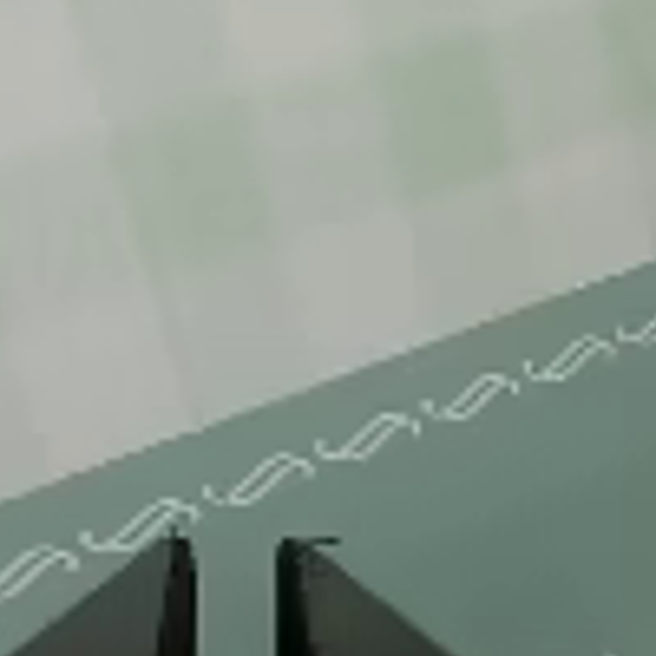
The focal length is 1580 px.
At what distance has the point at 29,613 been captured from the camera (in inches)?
14.82

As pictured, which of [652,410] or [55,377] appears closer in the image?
[55,377]

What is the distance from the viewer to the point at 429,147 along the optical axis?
0.429 metres

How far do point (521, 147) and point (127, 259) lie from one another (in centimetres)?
12.2

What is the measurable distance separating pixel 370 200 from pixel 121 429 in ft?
0.302

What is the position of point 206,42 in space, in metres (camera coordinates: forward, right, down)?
(0.397, -0.031, -0.072)

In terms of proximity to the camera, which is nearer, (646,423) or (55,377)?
(55,377)

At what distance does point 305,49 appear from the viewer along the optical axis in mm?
411

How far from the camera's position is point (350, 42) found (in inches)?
16.43

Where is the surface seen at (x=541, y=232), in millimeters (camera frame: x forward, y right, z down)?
(447, 60, -27)

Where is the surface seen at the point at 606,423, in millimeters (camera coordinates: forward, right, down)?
(462, 81, 28)

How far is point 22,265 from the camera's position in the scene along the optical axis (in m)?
0.375

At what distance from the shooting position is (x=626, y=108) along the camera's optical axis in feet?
1.512

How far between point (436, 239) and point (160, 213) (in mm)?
81

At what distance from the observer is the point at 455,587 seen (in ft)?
1.430

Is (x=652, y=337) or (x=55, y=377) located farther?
(x=652, y=337)

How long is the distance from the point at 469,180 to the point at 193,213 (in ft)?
0.273

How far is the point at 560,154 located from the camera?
0.450m

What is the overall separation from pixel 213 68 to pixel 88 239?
2.16 inches

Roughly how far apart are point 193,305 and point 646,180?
149 mm

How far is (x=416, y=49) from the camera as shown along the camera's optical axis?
0.427 m
